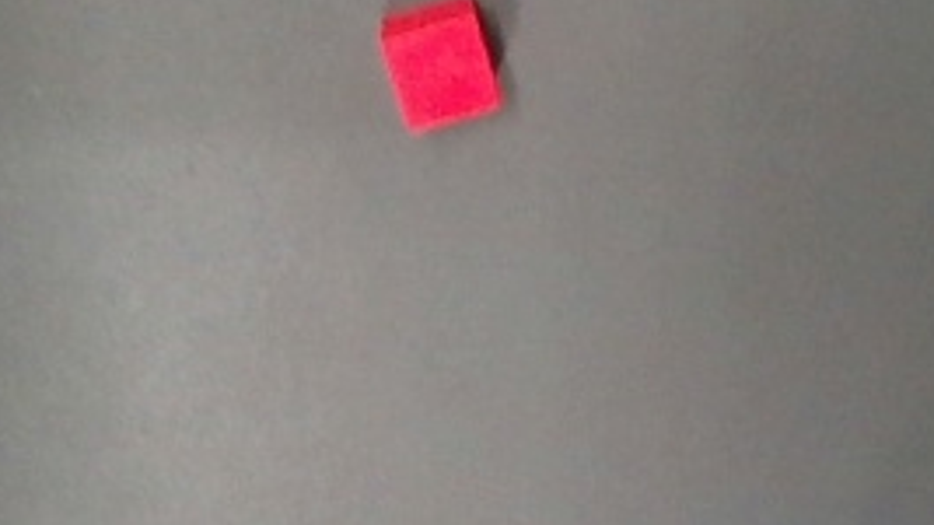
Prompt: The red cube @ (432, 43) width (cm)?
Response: 3.6

